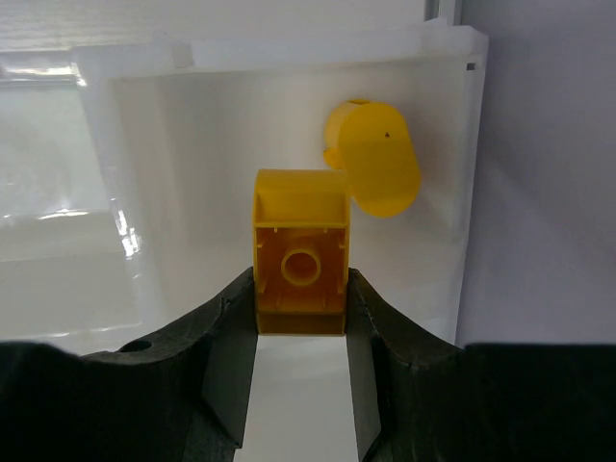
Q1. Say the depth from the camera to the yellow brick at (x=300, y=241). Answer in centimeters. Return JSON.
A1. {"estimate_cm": 12.0}

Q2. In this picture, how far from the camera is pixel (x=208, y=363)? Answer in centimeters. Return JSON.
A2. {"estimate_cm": 7.5}

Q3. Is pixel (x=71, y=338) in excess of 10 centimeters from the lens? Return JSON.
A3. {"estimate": true}

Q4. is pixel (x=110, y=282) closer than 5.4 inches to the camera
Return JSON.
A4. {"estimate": false}

